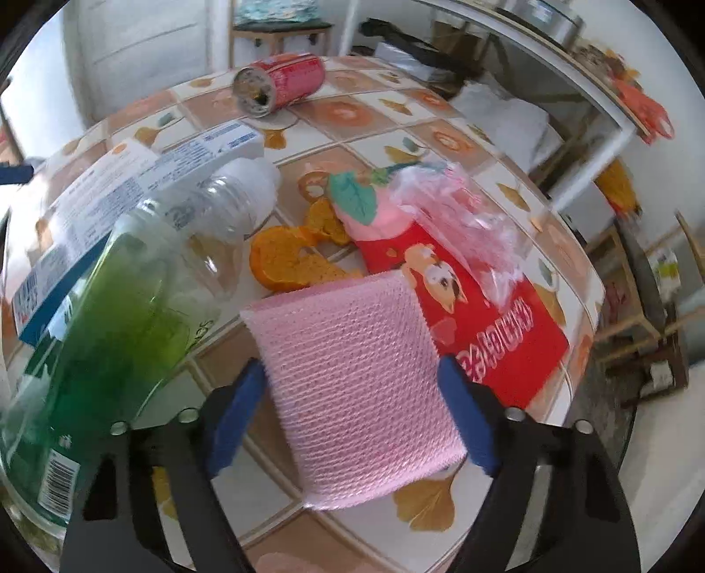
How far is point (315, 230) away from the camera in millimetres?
171

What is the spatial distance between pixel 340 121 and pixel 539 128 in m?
1.212

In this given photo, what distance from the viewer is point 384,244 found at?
0.181 m

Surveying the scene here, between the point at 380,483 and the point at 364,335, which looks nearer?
the point at 380,483

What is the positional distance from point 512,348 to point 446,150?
23.3 cm

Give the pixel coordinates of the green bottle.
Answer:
[102, 318]

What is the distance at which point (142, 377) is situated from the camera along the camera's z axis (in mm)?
82

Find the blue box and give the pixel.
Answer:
(49, 282)

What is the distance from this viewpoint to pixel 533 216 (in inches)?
10.23

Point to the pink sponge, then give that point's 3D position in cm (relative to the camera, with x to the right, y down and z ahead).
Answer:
(357, 388), at (0.4, 4.1, 11.1)

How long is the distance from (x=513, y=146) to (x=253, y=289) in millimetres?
1347

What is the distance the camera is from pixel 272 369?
111mm

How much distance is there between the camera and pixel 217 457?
0.200 ft

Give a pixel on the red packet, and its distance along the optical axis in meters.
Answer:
(480, 318), 0.175 meters

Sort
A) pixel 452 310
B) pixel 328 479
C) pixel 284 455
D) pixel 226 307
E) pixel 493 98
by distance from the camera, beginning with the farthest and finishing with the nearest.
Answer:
pixel 493 98, pixel 452 310, pixel 226 307, pixel 284 455, pixel 328 479

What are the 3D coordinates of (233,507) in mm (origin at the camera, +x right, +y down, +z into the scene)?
(-59, 110, 96)

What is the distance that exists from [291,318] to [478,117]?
1.288m

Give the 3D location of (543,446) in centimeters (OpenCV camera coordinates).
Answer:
(5.7, 4.5, 5.4)

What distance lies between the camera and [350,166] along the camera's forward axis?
0.219 m

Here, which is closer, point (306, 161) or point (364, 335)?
point (364, 335)

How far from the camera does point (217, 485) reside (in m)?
0.099
